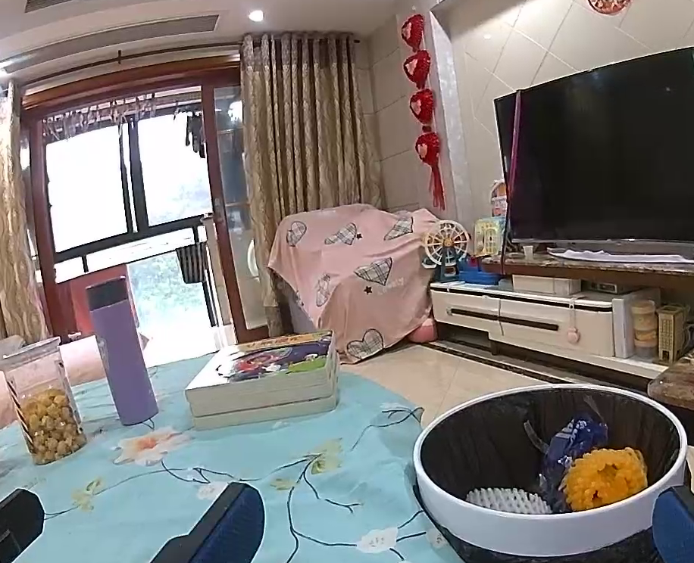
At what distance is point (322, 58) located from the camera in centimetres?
301.0

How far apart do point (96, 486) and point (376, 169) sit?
3.052 metres

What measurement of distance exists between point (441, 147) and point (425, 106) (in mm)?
265

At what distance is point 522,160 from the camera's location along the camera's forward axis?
1823 mm

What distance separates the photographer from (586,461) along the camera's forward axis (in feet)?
0.936

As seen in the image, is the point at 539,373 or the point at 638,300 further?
the point at 539,373

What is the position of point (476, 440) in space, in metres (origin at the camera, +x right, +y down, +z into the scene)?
(0.104, 0.130, 0.358)

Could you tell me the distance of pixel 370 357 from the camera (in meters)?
2.269

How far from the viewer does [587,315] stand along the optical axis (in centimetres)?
144.6

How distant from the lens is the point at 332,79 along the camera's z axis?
3058 millimetres

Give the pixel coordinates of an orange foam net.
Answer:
(605, 477)

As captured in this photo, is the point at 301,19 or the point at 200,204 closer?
the point at 301,19

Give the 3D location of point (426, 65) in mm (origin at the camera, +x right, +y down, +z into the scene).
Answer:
(379, -1229, 2417)

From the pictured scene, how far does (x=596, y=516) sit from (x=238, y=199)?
3078 millimetres

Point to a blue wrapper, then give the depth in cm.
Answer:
(571, 439), 32.9 cm

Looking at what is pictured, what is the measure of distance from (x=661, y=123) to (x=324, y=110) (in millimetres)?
2257

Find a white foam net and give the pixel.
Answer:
(507, 503)

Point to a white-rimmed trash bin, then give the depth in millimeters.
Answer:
(598,537), 192 millimeters

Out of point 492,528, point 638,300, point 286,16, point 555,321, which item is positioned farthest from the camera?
point 286,16

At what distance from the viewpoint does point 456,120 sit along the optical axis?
238.9 cm

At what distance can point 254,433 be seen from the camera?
47.2cm
